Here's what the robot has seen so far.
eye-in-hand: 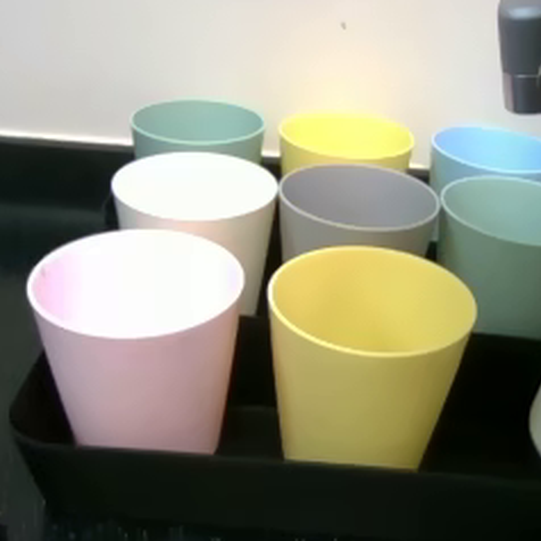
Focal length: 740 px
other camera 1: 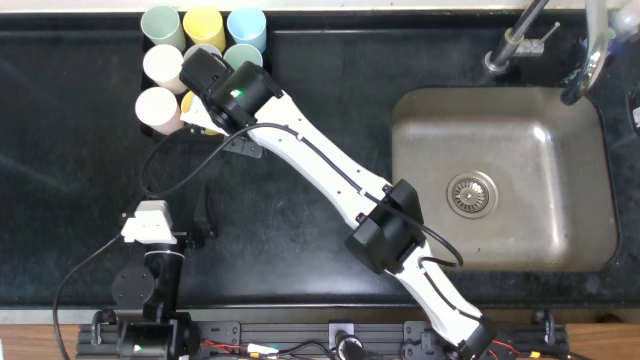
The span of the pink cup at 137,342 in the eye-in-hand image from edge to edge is 7 centimeters.
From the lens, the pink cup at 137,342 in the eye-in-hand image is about 24 centimeters away.
